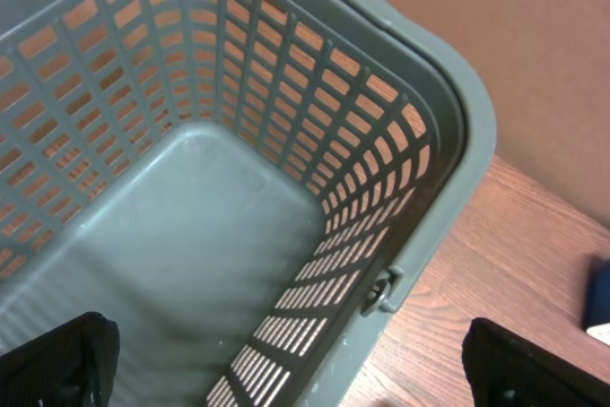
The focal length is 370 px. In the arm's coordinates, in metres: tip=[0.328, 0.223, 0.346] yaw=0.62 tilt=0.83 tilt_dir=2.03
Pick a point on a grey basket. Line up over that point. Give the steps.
Grey basket: at (455, 92)
Going straight down, the gripper lands at: (232, 340)
Gap right in the picture ≈ 0.120 m
Gap up in the picture ≈ 0.148 m
Picture right, in the arm's axes = (cos(yaw), sin(yaw)) = (cos(0.62), sin(0.62)) = (0.814, 0.581)
Picture up, in the arm's axes = (-sin(yaw), cos(yaw)) = (-0.581, 0.814)
Move = gap right × picture right + gap up × picture up = 0.120 × (0.814, 0.581) + 0.148 × (-0.581, 0.814) = (0.012, 0.190) m
New position = tip + move = (0.328, 0.223) + (0.012, 0.190) = (0.340, 0.413) m
Distance to move = √(0.012² + 0.190²) = 0.190 m
Lined up already (within 0.02 m)? 0.190 ≥ 0.02, so no
